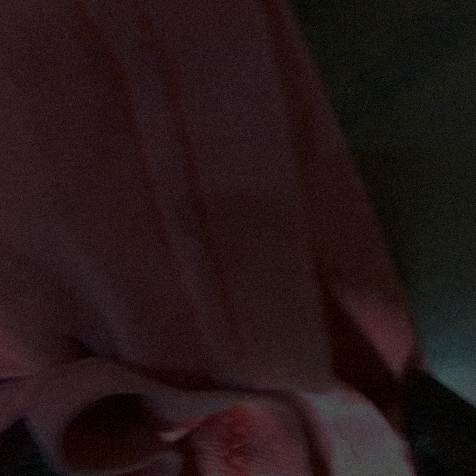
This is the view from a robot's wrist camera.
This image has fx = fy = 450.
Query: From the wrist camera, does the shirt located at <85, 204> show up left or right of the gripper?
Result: left
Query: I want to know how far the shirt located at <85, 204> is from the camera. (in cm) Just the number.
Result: 7.5
